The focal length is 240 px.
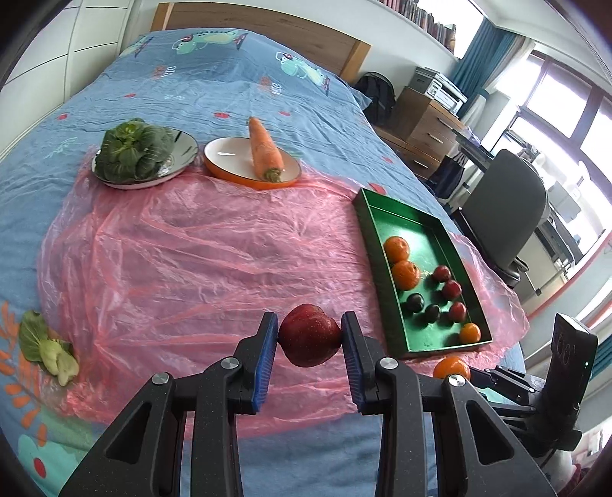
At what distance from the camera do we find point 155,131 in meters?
0.231

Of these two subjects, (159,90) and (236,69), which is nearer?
(159,90)

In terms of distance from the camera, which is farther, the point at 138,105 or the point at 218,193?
the point at 138,105

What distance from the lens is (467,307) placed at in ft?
1.164

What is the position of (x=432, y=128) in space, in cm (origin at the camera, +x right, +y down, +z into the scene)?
(94.3, -98.3, 138.9)

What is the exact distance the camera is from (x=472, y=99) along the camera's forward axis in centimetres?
129.7

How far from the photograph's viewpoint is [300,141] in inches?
21.03

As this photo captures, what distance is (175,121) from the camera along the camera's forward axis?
1.303 ft

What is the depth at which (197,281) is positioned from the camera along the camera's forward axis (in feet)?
0.696

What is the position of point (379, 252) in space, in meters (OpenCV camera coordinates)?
(0.100, -0.009, 0.317)

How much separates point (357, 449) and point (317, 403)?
0.217 ft

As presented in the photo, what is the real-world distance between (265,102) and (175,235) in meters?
0.685

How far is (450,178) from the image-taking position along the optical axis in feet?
4.812

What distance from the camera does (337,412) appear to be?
0.597 feet

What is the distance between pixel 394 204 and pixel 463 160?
154.8cm

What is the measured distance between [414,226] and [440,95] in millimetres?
1646

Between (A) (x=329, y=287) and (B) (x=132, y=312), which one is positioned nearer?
(B) (x=132, y=312)

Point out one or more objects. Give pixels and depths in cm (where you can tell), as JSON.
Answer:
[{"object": "dark red fruit", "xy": [309, 335], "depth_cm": 10.5}, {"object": "carrot", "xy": [264, 152], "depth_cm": 34.8}, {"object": "loose green leaf", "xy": [46, 350]}, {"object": "pink plastic sheet", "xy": [199, 260], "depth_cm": 23.0}, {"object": "chair", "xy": [504, 213], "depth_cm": 73.3}]
